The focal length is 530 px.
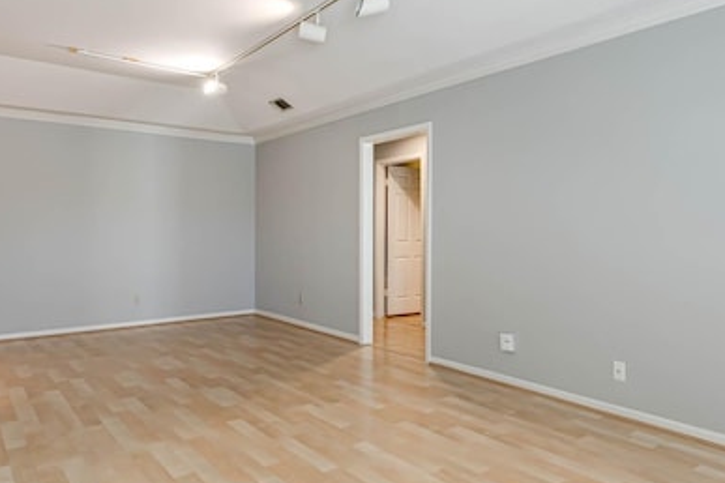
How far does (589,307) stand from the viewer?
356cm

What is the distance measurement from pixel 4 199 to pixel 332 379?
4.17 metres

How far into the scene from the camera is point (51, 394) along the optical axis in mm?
3946

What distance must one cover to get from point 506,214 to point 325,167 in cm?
262

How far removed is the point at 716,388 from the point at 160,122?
6.17 meters

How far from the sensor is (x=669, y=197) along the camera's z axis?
123 inches

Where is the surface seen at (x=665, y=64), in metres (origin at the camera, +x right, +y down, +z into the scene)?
(1.81, -1.06, 3.11)

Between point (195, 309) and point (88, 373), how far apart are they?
2550 mm

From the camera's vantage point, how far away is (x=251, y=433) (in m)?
3.18

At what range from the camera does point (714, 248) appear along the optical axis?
2.95 m

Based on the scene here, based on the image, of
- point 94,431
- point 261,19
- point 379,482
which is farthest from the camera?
point 261,19

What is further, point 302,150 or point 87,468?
point 302,150

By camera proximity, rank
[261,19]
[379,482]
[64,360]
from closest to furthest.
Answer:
1. [379,482]
2. [261,19]
3. [64,360]

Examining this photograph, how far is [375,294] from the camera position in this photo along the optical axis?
289 inches

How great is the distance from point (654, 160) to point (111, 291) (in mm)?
5876

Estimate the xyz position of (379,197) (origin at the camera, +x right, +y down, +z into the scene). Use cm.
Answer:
(23, -61, 719)

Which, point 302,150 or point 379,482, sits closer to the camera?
point 379,482

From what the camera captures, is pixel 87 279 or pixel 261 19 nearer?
pixel 261 19

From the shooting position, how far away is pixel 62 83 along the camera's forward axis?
545 centimetres

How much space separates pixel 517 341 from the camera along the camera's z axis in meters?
4.02

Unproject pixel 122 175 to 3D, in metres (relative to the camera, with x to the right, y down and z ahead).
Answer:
(-2.90, -0.82, 6.47)

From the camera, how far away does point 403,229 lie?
24.5ft

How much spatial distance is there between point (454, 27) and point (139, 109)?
4.09 m
